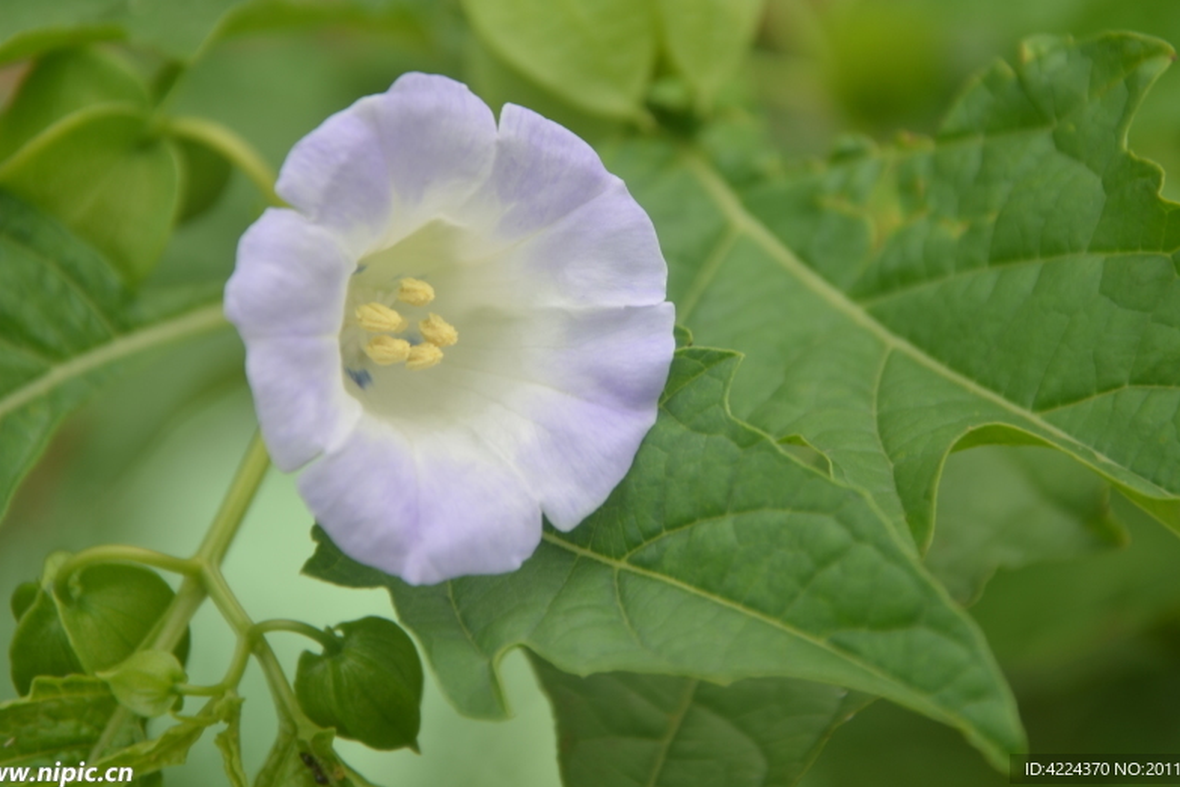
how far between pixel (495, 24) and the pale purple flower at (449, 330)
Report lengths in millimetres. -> approx 35 millimetres
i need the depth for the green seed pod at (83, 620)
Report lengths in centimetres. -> Its depth is about 12.1 centimetres.
